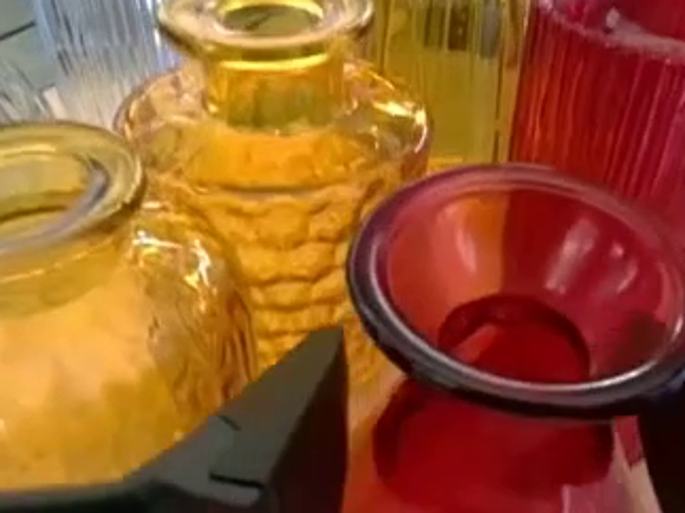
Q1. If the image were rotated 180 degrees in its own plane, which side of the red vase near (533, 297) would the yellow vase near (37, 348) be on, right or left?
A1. right

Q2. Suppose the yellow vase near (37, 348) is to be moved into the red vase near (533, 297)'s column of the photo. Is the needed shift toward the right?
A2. yes

